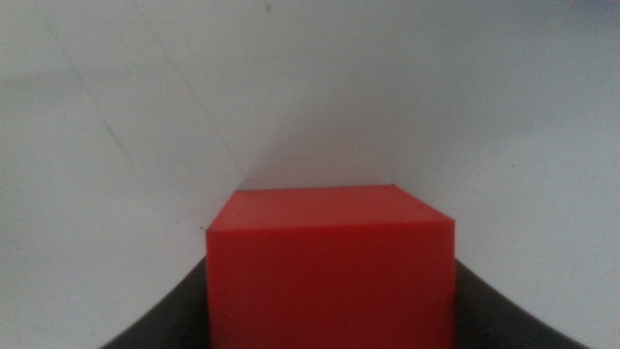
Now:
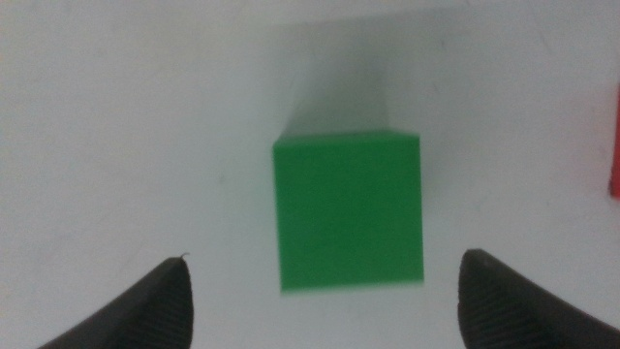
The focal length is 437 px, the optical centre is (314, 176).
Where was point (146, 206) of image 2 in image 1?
out of view
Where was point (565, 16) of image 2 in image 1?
[126, 79]
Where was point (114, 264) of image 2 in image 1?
out of view
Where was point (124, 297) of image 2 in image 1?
on the gripper
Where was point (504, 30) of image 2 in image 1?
[33, 99]
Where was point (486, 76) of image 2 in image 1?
[14, 165]
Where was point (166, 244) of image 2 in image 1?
out of view
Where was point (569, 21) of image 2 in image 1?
[133, 86]
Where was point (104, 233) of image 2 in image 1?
out of view
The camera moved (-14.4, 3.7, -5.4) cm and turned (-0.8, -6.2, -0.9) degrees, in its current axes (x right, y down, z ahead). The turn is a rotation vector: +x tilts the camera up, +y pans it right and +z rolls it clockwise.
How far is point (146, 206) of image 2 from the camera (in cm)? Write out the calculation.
In image 1: out of view, so can't triangulate
Depth ≈ 19.2 cm
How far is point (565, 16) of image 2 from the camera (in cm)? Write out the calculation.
In image 1: (126, 79)
Lens distortion: small
Without the rotation = (126, 79) rotated by (0.8, 6.2, 0.9) degrees = (181, 74)
Parallax in x = 181 − 565 = -384 px
Pixels from centre = 181 − 314 = -133 px
Depth = (focal length × move right − pixels from centre × move ahead) / parallax = (437 × (-14.4) − (-133) × (-5.4)) / (-384) = (-6292.8 − 718.2) / (-384) = -7011 / (-384) = 18.3 cm
